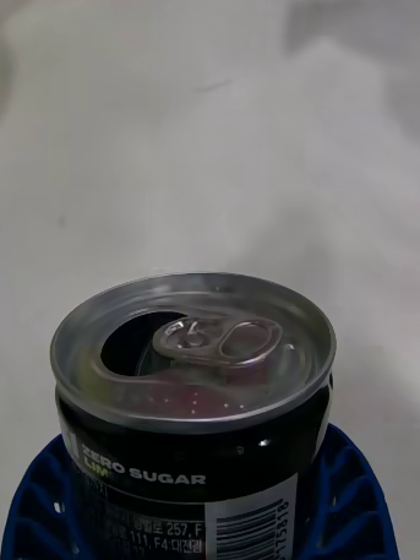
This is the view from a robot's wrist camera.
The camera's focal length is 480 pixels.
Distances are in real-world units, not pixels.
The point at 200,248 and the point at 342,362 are 11 centimeters apart.
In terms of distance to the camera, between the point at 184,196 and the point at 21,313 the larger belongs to the point at 184,196.
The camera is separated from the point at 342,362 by 28 centimeters.
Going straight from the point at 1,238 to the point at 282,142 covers 20 centimeters.
